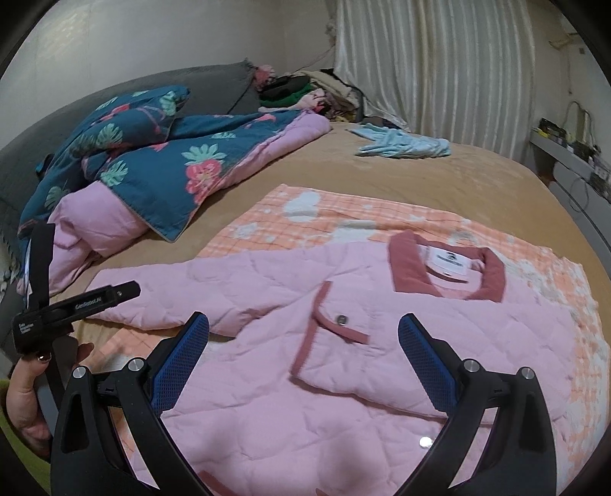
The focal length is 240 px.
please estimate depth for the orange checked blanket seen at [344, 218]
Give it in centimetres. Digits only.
52.1

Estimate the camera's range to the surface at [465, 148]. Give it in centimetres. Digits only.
106.2

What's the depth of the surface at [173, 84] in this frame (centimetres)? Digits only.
104.0

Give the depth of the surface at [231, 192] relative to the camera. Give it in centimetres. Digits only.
70.7

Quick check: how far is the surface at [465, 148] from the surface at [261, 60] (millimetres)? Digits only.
2060

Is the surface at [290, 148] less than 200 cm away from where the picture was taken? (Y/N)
Y

